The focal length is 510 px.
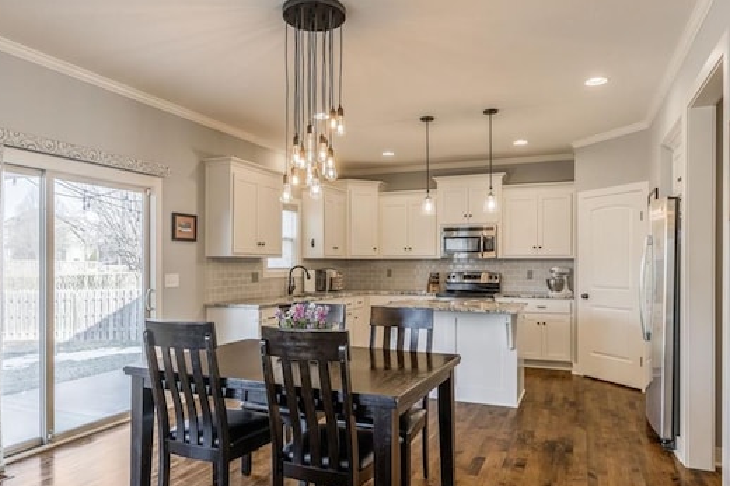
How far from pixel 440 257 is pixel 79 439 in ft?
15.8

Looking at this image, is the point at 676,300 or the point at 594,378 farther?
the point at 594,378

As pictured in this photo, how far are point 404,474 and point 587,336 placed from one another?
3.92 metres

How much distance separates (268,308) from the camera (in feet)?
16.5

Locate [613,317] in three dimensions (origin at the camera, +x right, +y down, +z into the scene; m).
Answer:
(2.67, 0.80, 5.50)

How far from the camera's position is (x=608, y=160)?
18.7 ft

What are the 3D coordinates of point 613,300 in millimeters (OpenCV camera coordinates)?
(2674, 623, 5518)

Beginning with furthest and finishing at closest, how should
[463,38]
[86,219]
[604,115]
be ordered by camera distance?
[604,115] → [86,219] → [463,38]

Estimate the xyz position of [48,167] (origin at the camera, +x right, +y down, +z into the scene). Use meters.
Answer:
(-2.21, -0.52, 3.56)

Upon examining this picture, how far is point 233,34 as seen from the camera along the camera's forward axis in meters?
3.22

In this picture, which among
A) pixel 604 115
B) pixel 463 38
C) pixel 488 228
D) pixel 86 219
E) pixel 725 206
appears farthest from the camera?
pixel 488 228

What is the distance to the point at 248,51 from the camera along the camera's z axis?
3.47 meters

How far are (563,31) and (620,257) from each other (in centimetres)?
306

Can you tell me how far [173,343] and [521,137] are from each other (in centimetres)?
471

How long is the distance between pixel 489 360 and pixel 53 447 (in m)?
3.55

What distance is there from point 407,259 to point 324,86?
161 inches

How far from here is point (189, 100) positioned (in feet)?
14.8

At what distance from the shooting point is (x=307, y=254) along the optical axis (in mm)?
6769

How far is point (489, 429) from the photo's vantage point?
13.0ft

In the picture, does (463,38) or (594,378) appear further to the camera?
(594,378)

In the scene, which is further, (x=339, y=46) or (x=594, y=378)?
(x=594, y=378)

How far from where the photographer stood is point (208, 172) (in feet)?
16.5

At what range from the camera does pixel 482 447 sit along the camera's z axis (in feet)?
11.7
